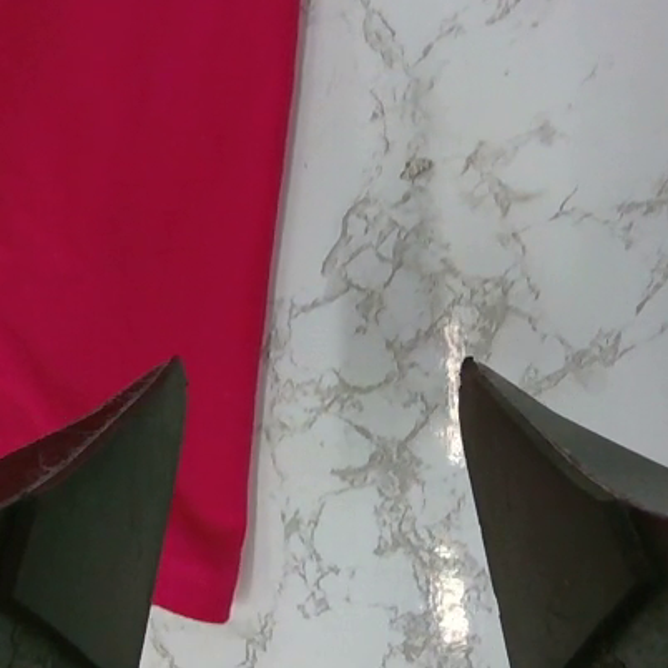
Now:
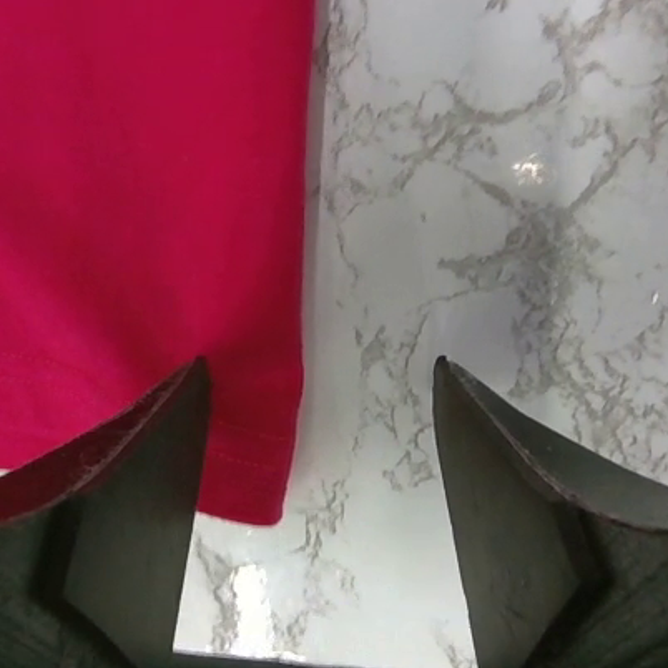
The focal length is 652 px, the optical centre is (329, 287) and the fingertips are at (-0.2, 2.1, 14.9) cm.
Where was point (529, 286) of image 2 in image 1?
[383, 486]
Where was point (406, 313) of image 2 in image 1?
[312, 501]
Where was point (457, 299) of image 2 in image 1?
[342, 493]
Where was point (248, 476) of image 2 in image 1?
[204, 586]
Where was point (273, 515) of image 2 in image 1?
[223, 616]
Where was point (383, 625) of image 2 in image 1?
out of view
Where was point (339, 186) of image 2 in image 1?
[273, 425]
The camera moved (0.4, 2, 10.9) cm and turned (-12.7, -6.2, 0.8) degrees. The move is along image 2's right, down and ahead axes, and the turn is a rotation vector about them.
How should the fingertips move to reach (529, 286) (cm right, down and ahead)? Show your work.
Same point in image 1: (383, 486)
Lens distortion: small
Corrected for the turn = (383, 486) rotated by (12.7, 6.2, -0.8) degrees = (453, 336)
Disparity in x = 453 - 529 = -76 px
Pixels from centre = 453 - 329 = 124 px
Depth = (focal length × move right - pixels from centre × move ahead) / disparity = (652 × 0.4 - 124 × 10.9) / (-76) = (260.8 - 1351.6) / (-76) = -1090.8 / (-76) = 14.4 cm
Right of the camera = (x - centre x) × depth / focal length = (529 - 329) × 14.4 / 652 = 4.4 cm
Down from the camera = (y - centre y) × depth / focal length = (286 - 287) × 14.4 / 652 = 0.0 cm
Offset = (right, down, depth) - fingertips = (4.4, 0.0, 14.4) - (-0.2, 2.1, 14.9) = (4.6, -2.1, -0.5) cm
Would the fingertips close on that exact spot? no
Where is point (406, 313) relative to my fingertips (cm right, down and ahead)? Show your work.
Same point in image 1: (312, 501)
Lens distortion: small, but there's too little parallax to triangulate reliably
Estimated depth ≈ 15.0 cm
Right of the camera = (x - centre x) × depth / focal length = (406 - 329) × 15.0 / 652 = 1.8 cm
Down from the camera = (y - centre y) × depth / focal length = (313 - 287) × 15.0 / 652 = 0.6 cm
Offset = (right, down, depth) - fingertips = (1.8, 0.6, 15.0) - (-0.2, 2.1, 14.9) = (2.0, -1.5, 0.1) cm
Would the fingertips close on that exact spot? maybe
